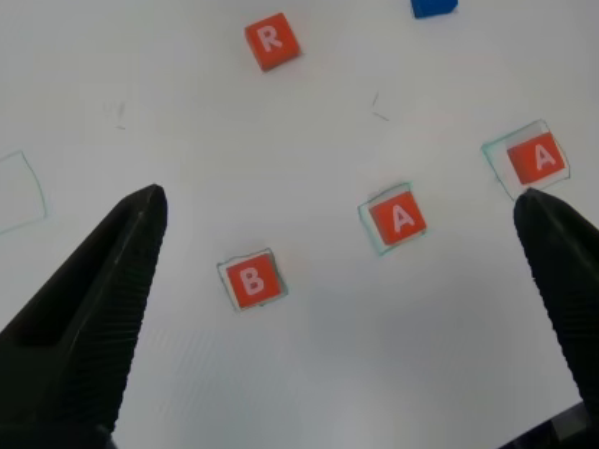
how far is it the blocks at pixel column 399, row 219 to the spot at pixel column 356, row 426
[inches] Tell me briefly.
roughly 5.9 in
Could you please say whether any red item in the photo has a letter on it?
Yes, there are red items with letters on them.
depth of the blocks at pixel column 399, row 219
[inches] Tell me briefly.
12.8 in from the camera.
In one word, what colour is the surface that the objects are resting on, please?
White
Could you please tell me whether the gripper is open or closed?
It is open
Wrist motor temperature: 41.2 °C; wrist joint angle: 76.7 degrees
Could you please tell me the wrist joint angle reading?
76.7 degrees
